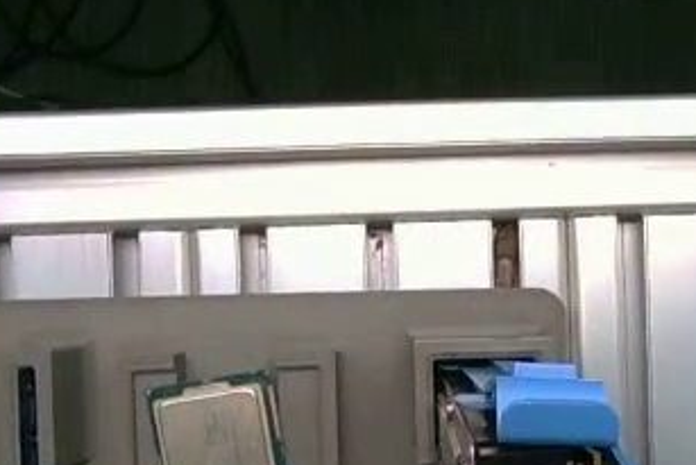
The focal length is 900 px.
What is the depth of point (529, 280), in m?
0.287
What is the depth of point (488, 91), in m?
1.107
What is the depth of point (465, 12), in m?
1.104
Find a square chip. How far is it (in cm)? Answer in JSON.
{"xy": [216, 427], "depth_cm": 26.4}
